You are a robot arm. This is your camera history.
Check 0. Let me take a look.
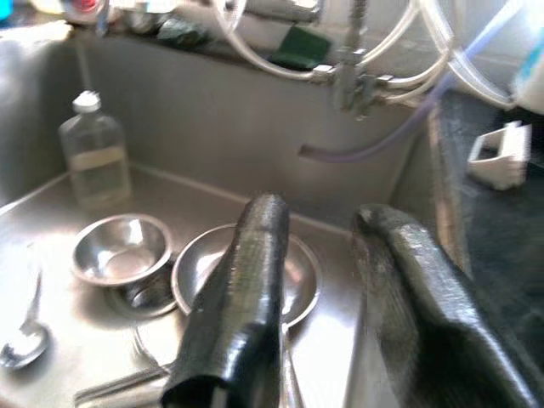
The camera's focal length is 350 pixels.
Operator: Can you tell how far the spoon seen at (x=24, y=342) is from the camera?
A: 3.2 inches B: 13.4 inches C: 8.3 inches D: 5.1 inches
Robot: B
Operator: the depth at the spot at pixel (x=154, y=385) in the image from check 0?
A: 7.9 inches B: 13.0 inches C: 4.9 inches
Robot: B
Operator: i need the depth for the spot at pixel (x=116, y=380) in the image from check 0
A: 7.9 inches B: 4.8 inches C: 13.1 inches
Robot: C
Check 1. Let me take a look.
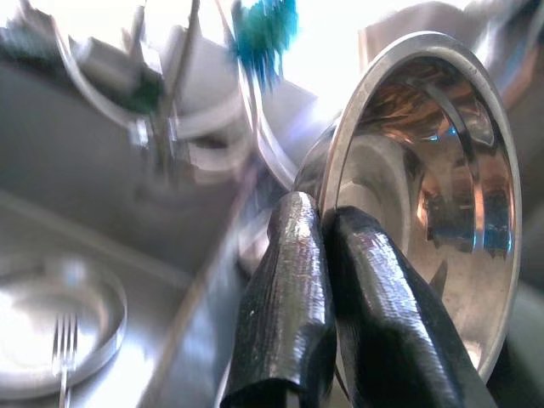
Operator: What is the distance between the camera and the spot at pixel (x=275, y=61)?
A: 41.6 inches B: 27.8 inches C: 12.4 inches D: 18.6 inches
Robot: C
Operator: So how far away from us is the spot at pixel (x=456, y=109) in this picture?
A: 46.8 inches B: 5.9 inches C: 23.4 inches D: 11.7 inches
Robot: B
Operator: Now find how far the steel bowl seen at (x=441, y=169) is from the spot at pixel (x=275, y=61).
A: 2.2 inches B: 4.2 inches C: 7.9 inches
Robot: C
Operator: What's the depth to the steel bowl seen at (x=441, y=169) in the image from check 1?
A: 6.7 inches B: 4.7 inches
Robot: A
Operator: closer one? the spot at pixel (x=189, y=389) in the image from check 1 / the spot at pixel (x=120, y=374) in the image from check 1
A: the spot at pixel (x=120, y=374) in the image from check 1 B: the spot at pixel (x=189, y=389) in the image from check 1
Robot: B
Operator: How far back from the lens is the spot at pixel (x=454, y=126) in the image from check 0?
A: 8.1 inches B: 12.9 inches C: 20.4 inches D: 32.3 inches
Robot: B
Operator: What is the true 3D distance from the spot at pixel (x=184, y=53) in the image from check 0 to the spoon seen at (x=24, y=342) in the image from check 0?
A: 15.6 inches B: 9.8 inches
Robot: A
